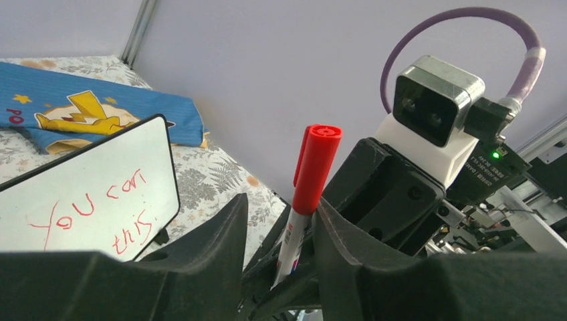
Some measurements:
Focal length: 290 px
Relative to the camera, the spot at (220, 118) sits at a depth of 0.910 m.
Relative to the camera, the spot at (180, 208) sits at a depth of 0.581 m.
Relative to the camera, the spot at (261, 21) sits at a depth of 0.770 m.
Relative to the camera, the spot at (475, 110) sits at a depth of 0.153 m.
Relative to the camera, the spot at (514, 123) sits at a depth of 0.665 m.
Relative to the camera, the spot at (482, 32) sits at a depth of 0.626 m.
